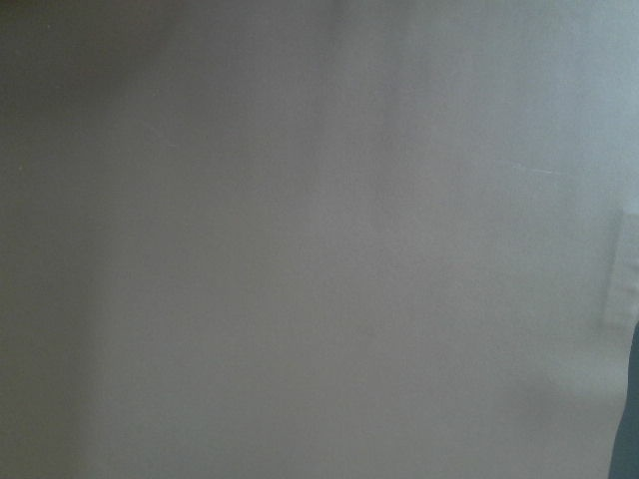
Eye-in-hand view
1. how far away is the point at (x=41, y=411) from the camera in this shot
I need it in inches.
Somewhere near 11.6 in.
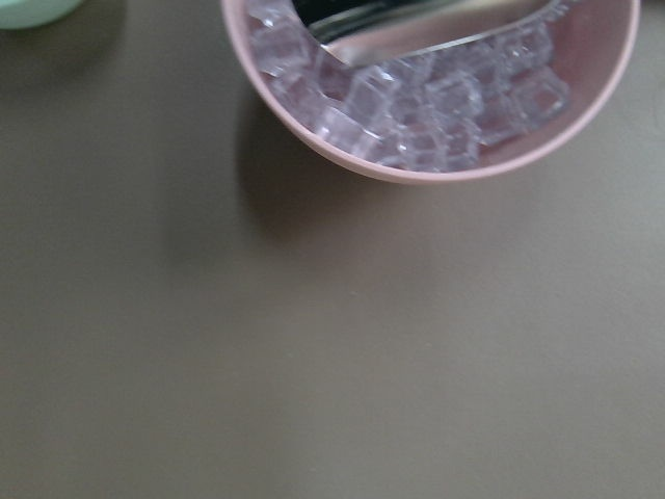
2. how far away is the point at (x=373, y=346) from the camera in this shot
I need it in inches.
Somewhere near 12.0 in.
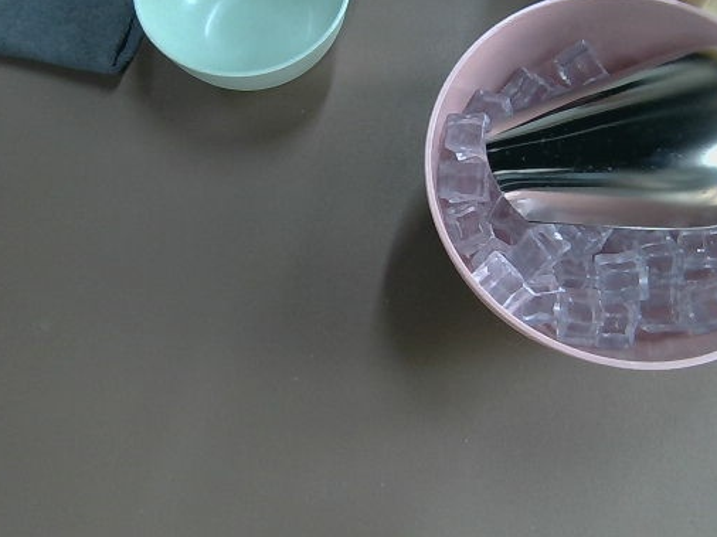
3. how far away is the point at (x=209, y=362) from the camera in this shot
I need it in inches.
Somewhere near 15.7 in.
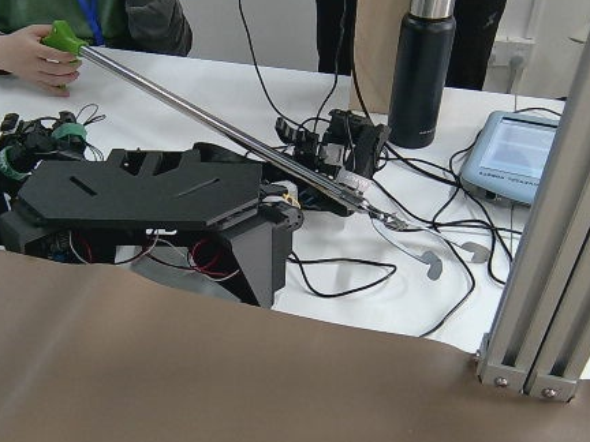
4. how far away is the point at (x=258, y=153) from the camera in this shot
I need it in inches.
Somewhere near 31.8 in.
